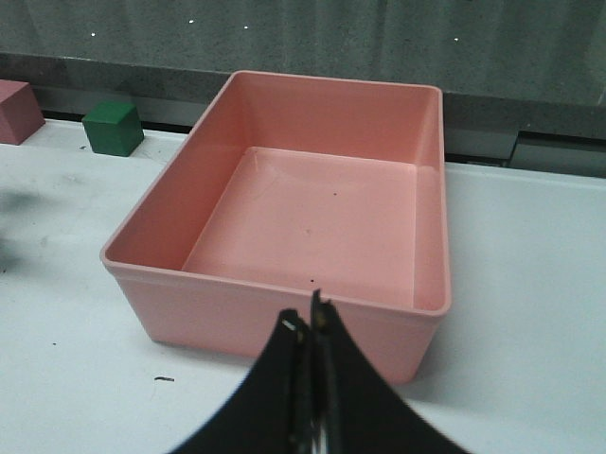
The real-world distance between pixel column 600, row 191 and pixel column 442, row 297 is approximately 35.0 cm.
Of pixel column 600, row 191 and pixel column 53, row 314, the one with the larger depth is pixel column 600, row 191.
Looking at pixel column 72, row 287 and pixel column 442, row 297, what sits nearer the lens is pixel column 442, row 297.
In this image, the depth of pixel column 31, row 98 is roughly 62.4 cm.
